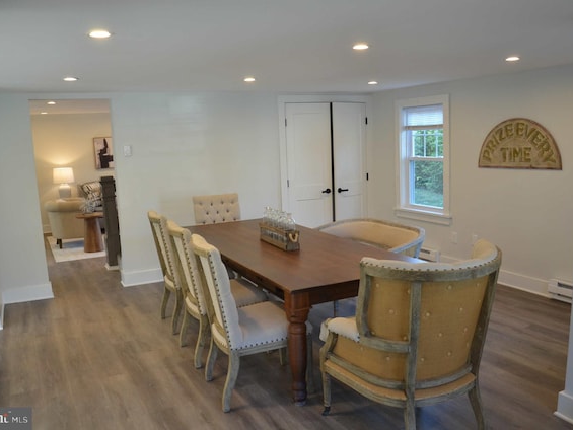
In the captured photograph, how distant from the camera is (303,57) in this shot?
3437mm

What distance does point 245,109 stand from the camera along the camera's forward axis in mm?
6200

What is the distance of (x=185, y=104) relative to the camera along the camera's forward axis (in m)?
5.88

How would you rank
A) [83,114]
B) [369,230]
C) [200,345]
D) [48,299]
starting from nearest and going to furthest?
[200,345] < [369,230] < [48,299] < [83,114]

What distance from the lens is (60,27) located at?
234 cm

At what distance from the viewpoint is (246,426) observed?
2875 millimetres

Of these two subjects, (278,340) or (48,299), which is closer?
(278,340)

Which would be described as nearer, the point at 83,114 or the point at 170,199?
the point at 170,199

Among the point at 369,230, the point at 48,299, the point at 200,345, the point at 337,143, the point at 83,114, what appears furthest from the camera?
the point at 83,114

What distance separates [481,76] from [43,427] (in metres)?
4.72

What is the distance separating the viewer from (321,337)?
9.21 feet

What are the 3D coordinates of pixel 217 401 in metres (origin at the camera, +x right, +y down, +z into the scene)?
(-0.42, 1.13, 3.17)

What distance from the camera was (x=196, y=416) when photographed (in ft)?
9.84

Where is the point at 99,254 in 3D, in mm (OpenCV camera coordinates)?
(-2678, 560, 7503)

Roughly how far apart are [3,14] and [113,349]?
2.69 metres

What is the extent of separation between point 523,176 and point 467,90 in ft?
3.65

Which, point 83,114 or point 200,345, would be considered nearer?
point 200,345

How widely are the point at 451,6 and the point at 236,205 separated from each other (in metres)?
3.80

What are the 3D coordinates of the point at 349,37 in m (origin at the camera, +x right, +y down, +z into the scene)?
(0.34, -0.96, 2.81)

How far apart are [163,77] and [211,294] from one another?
6.75ft

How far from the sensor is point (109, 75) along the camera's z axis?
4021 millimetres

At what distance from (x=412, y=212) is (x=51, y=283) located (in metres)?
4.32

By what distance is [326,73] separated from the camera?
435 centimetres
